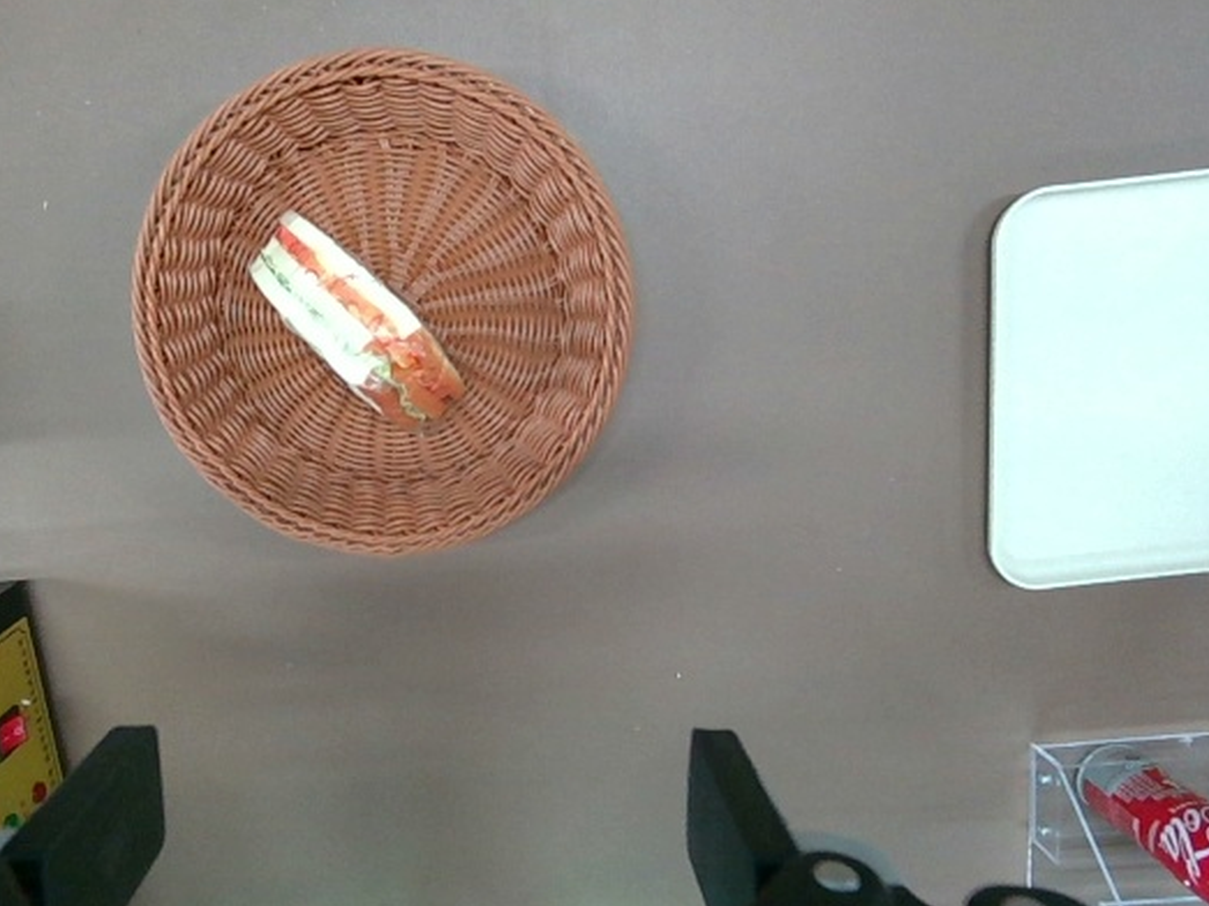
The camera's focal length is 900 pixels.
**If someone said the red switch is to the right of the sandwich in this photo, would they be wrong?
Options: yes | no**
yes

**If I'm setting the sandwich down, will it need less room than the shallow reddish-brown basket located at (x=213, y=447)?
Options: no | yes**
yes

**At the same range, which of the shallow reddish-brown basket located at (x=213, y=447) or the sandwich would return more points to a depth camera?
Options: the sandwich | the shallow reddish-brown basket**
the shallow reddish-brown basket

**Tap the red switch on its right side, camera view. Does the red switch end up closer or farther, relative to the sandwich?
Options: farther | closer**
farther

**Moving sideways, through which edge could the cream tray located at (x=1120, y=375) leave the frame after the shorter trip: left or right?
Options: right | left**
right

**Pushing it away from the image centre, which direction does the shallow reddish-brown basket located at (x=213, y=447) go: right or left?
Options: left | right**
left

